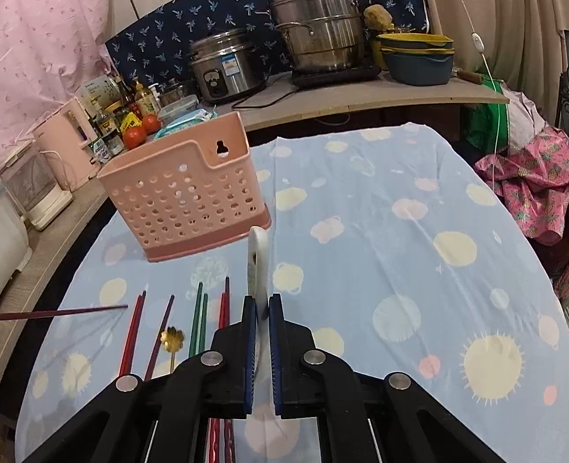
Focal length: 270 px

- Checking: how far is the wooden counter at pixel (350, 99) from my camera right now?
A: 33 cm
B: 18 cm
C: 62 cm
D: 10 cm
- C
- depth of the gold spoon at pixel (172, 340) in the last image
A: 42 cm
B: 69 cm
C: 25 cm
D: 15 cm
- C
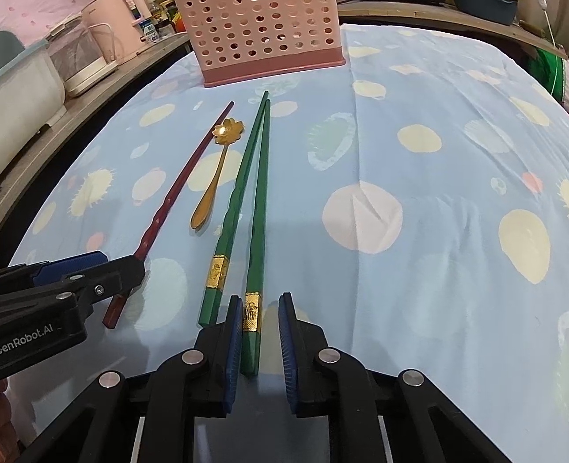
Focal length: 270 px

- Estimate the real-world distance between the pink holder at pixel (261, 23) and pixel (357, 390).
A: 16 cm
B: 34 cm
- B
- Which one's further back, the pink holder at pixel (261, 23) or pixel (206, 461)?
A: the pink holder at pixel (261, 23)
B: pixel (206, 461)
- A
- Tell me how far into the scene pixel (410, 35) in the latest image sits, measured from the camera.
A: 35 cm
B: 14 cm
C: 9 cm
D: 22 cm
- A
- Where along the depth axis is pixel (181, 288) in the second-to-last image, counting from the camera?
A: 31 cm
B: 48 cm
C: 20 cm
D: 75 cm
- A
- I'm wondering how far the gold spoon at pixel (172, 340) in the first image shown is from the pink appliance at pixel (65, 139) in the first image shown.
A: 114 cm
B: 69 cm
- B
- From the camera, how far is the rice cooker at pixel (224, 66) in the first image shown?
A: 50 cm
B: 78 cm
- B
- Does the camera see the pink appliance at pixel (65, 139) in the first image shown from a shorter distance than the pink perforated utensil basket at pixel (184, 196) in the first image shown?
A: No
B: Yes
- A
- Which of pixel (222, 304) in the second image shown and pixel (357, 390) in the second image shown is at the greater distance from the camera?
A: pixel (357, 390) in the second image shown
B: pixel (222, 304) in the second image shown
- B
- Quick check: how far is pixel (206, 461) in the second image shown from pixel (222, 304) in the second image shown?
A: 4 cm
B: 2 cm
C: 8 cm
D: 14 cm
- C
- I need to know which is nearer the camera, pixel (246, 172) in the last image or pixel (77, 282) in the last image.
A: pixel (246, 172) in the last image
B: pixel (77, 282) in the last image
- B
